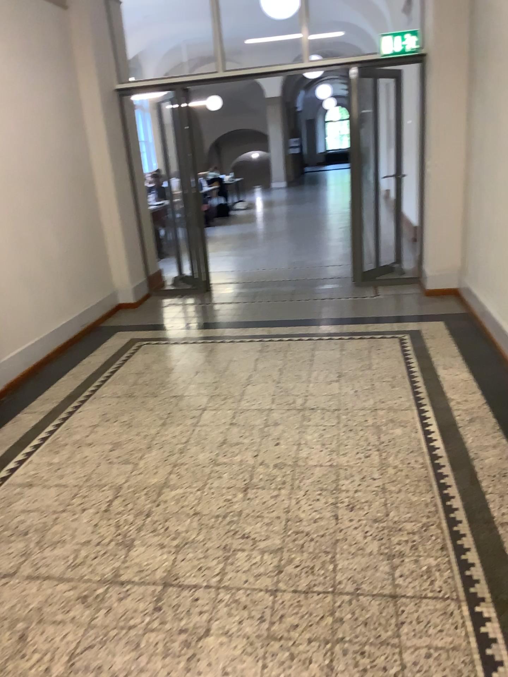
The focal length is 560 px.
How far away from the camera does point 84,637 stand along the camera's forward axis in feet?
5.97

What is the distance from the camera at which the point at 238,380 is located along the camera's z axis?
3744mm

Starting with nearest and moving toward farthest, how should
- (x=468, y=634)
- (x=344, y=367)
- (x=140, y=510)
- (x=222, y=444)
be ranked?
(x=468, y=634)
(x=140, y=510)
(x=222, y=444)
(x=344, y=367)

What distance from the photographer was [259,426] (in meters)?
3.12

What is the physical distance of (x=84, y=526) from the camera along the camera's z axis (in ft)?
7.81

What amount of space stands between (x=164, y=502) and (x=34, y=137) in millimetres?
3278

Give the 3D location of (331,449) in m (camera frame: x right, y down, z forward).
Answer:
(0.39, 0.59, 2.82)

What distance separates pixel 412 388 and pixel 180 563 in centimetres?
187

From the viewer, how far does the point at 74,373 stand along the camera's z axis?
163 inches

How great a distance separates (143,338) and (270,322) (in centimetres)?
109

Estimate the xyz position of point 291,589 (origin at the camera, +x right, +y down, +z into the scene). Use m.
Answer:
(0.13, 0.89, 1.94)

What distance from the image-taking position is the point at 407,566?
200 cm

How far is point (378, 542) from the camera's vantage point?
213 centimetres

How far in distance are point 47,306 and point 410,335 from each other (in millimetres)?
2874

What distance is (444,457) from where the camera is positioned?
2646mm

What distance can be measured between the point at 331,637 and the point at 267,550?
0.46 m

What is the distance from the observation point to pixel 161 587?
6.57 feet

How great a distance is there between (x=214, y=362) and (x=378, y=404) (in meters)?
1.34

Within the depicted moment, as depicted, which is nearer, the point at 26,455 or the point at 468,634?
the point at 468,634

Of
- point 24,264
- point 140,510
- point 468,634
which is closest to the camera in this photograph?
point 468,634

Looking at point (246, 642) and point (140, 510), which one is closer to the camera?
point (246, 642)

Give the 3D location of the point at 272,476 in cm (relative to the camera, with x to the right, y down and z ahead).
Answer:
(9, 68, 263)

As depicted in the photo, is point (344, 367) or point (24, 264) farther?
point (24, 264)
